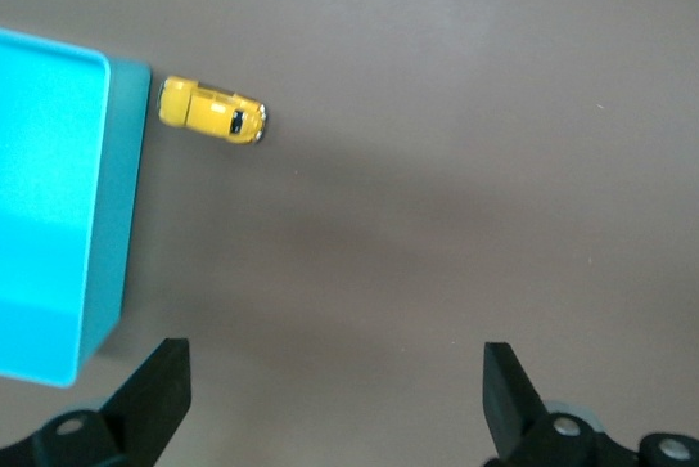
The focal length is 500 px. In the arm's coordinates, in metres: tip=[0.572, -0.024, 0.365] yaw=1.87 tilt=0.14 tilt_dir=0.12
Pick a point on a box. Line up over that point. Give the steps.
Box: at (117, 211)
Spot straight below the gripper: (369, 143)
Offset right in the picture ≈ -0.249 m
Offset up in the picture ≈ -0.055 m
Picture right, in the arm's axes = (cos(yaw), sin(yaw)) = (cos(1.87), sin(1.87)) = (-0.295, 0.956)
Picture up, in the arm's axes = (-sin(yaw), cos(yaw)) = (-0.956, -0.295)
Move = offset right * picture right + offset up * picture up = -0.249 * (-0.295, 0.956) + (-0.055) * (-0.956, -0.295) = (0.126, -0.222) m
Goal = tip + move = (0.572, -0.024) + (0.126, -0.222) = (0.698, -0.246) m
Length of the move = sqrt(0.126^2 + (-0.222)^2) = 0.255 m
Lined up before moving (within 0.02 m)? 0.255 >= 0.02, so no
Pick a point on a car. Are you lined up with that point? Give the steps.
Car: at (212, 109)
Spot straight below the gripper: (369, 143)
Offset right in the picture ≈ -0.147 m
Offset up in the picture ≈ 0.043 m
Picture right, in the arm's axes = (cos(yaw), sin(yaw)) = (cos(1.87), sin(1.87)) = (-0.295, 0.956)
Picture up, in the arm's axes = (-sin(yaw), cos(yaw)) = (-0.956, -0.295)
Move = offset right * picture right + offset up * picture up = -0.147 * (-0.295, 0.956) + 0.043 * (-0.956, -0.295) = (0.002, -0.153) m
Goal = tip + move = (0.572, -0.024) + (0.002, -0.153) = (0.574, -0.177) m
Length of the move = sqrt(0.002^2 + (-0.153)^2) = 0.153 m
Lined up (within 0.02 m)? 0.153 >= 0.02, so no
